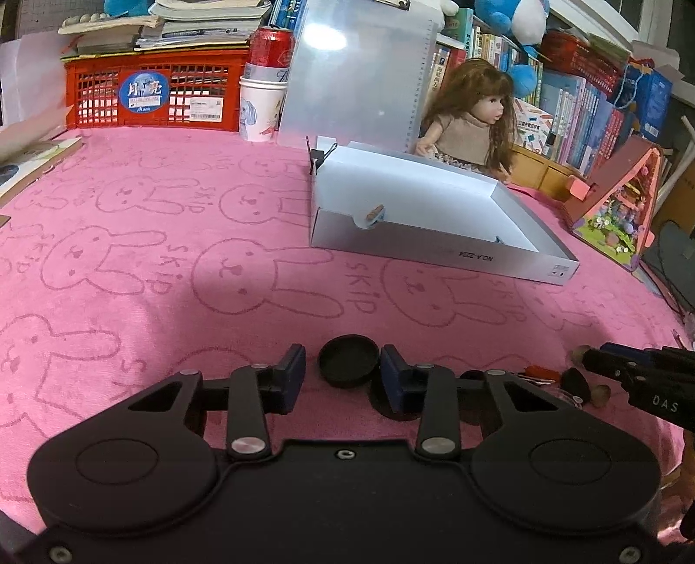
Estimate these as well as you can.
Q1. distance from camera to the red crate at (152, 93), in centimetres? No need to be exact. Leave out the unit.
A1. 42

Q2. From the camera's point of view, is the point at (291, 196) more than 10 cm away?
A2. Yes

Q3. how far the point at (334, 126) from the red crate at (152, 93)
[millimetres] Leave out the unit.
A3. 327

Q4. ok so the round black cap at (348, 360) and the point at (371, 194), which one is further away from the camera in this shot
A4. point at (371, 194)

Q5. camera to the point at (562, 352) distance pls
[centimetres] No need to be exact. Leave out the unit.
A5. 23

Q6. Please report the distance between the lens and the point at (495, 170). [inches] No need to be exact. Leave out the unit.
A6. 19

